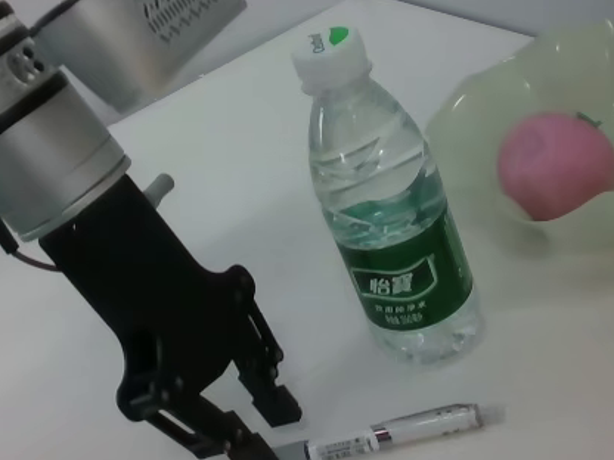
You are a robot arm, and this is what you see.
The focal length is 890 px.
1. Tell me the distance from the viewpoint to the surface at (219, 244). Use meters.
about 0.639 m
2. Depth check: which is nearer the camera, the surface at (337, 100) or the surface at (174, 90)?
the surface at (337, 100)
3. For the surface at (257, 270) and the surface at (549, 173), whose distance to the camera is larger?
the surface at (257, 270)
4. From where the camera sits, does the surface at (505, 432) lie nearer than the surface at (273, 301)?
yes
